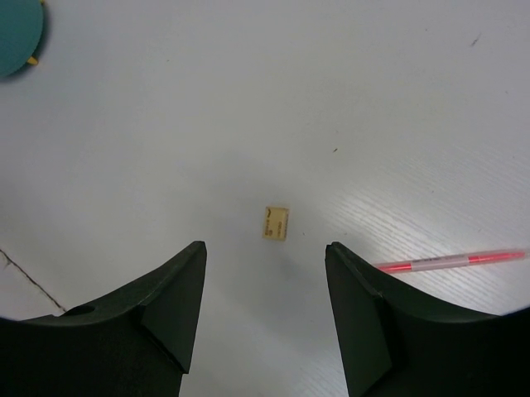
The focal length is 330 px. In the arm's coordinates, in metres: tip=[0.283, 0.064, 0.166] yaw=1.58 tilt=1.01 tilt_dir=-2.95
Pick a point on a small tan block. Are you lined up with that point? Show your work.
Small tan block: pixel (277, 217)
Spot straight below the gripper: (315, 247)
Error right in the picture ≈ -0.037 m
Error up in the picture ≈ 0.030 m
Picture right, in the arm's axes = (cos(yaw), sin(yaw)) = (cos(1.58), sin(1.58)) = (-0.009, 1.000)
Picture up, in the arm's axes = (-sin(yaw), cos(yaw)) = (-1.000, -0.009)
Move = error right × picture right + error up × picture up = -0.037 × (-0.009, 1.000) + 0.030 × (-1.000, -0.009) = (-0.030, -0.037) m
New position = tip + move = (0.283, 0.064) + (-0.030, -0.037) = (0.253, 0.027) m
Length of the move = √((-0.030)² + (-0.037)²) = 0.048 m
Lined up (within 0.02 m)? 0.048 ≥ 0.02, so no
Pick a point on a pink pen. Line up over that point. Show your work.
Pink pen: pixel (481, 258)
Spot straight below the gripper: (315, 247)
Error right in the picture ≈ 0.145 m
Error up in the picture ≈ -0.010 m
Picture right, in the arm's axes = (cos(yaw), sin(yaw)) = (cos(1.58), sin(1.58)) = (-0.009, 1.000)
Picture up, in the arm's axes = (-sin(yaw), cos(yaw)) = (-1.000, -0.009)
Move = error right × picture right + error up × picture up = 0.145 × (-0.009, 1.000) + (-0.010) × (-1.000, -0.009) = (0.009, 0.145) m
New position = tip + move = (0.283, 0.064) + (0.009, 0.145) = (0.292, 0.209) m
Length of the move = √(0.009² + 0.145²) = 0.145 m
Lined up already (within 0.02 m)? 0.145 ≥ 0.02, so no
